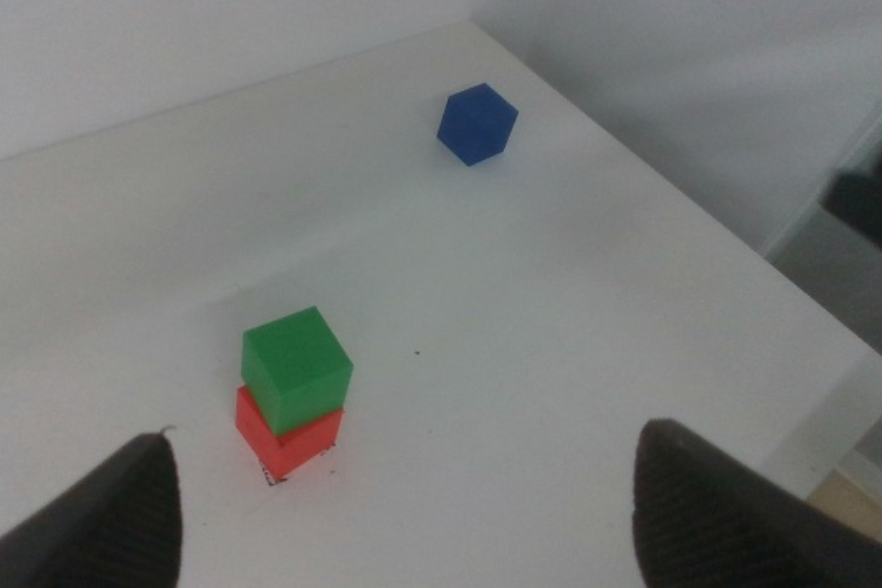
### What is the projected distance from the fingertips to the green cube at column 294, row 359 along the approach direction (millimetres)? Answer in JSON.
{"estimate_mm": 284}

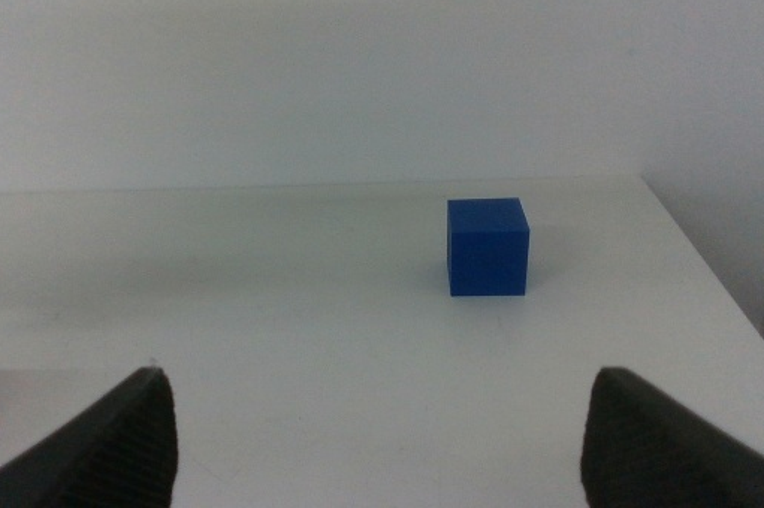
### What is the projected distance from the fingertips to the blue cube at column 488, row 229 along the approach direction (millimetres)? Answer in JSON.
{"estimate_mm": 308}

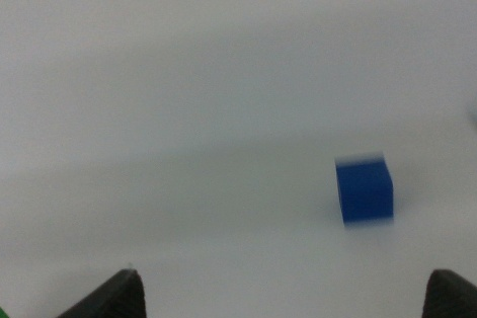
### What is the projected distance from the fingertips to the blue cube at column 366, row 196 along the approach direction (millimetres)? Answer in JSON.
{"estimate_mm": 314}

